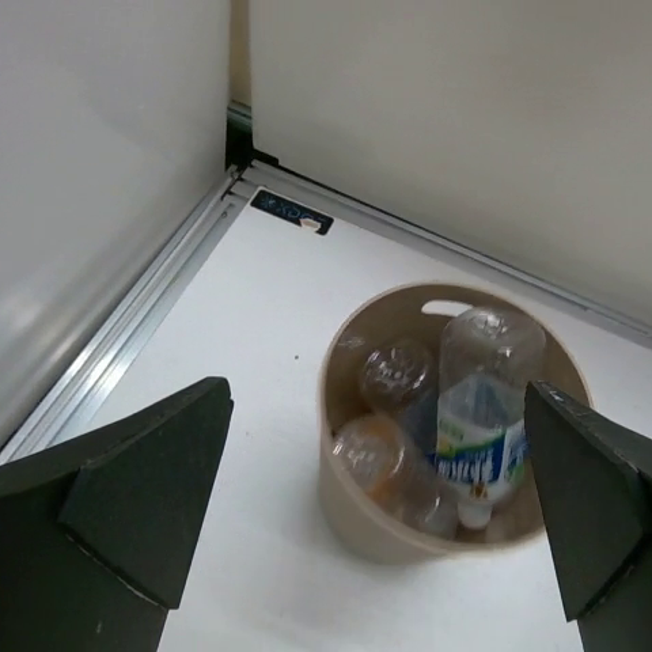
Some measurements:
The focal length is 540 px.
Q1. How far apart are the jaw tips and the orange-tinted bottle at (370, 455)?
A1. approximately 0.239m

Q2. I need the approach-axis distance from the fingertips to the blue-green label at (482, 408).
A2. approximately 0.118m

Q3. Sideways move to line up with the blue-green label at (482, 408), please.
A3. right by 0.069m

